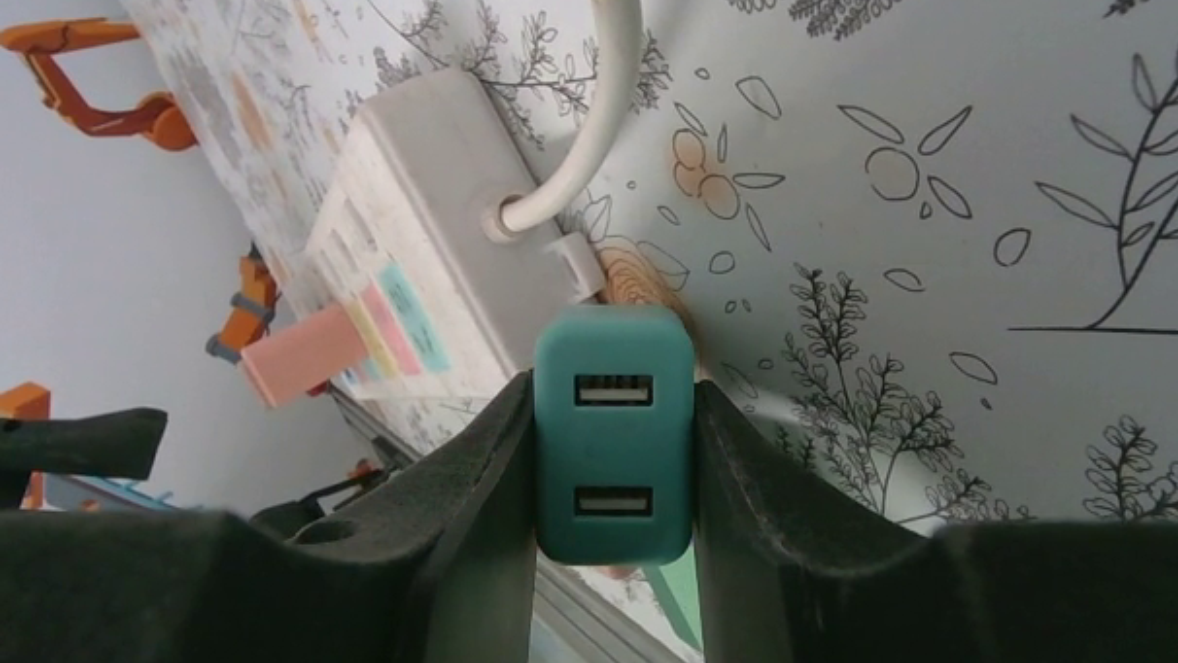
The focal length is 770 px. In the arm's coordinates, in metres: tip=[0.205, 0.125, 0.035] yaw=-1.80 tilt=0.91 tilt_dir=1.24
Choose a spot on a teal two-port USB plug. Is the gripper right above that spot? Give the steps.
Teal two-port USB plug: at (613, 463)
Going straight down, the gripper lands at: (704, 339)
Gap right in the image ~ 0.020 m (measured in the arm's xy plane; from this camera angle, the point appears left of the landing spot)
Gap up in the image ~ 0.015 m (measured in the arm's xy plane; from this camera angle, the point appears below the landing spot)
Image right, in the arm's axes = (cos(yaw), sin(yaw)) = (cos(-1.80), sin(-1.80)) = (-0.227, -0.974)
Image up, in the arm's axes = (-sin(yaw), cos(yaw)) = (0.974, -0.227)
Move = gap right * image right + gap up * image up = 0.020 * (-0.227, -0.974) + 0.015 * (0.974, -0.227) = (0.010, -0.023) m
New position = tip + move = (0.205, 0.125) + (0.010, -0.023) = (0.215, 0.102) m
Length of the move = sqrt(0.010**2 + (-0.023)**2) = 0.025 m
Lined up (within 0.02 m)? 0.025 >= 0.02, so no
